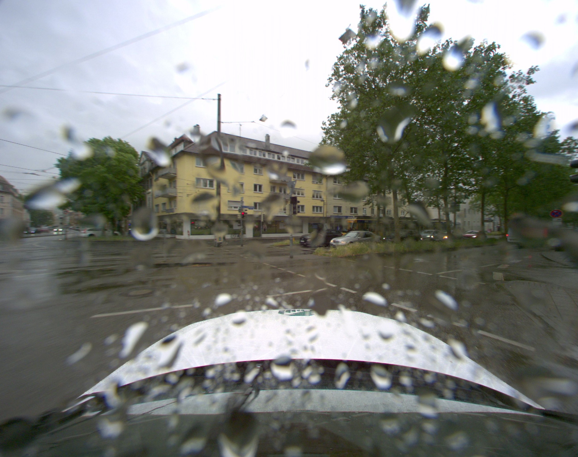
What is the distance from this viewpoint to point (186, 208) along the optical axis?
28.1 m

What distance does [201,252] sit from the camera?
13.0 meters

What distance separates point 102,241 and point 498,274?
109ft

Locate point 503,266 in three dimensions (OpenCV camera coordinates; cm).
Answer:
(871, 161, 895)

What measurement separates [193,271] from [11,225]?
89.7 meters

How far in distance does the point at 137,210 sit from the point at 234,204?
80.6ft

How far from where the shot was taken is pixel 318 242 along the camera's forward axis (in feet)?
58.7

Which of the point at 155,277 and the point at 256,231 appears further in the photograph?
the point at 256,231

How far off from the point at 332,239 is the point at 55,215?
39.2 meters

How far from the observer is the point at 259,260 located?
10.4 meters

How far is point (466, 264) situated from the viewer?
30.8ft

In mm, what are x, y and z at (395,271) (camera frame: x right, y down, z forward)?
(3635, 1573, 7715)

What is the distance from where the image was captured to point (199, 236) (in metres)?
28.9

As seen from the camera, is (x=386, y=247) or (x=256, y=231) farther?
(x=256, y=231)

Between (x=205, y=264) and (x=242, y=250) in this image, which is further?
(x=242, y=250)

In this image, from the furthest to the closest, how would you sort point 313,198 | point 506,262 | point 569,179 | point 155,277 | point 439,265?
point 313,198
point 506,262
point 439,265
point 155,277
point 569,179

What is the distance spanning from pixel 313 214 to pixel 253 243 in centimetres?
1891

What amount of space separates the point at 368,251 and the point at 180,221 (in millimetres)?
23892

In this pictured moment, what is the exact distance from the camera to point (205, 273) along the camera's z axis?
7.38 metres

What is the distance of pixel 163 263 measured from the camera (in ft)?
28.3

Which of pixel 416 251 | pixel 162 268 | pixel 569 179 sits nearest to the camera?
pixel 569 179

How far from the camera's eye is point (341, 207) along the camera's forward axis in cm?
4243

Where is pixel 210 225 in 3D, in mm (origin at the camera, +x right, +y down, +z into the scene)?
(-11377, -222, 29657)
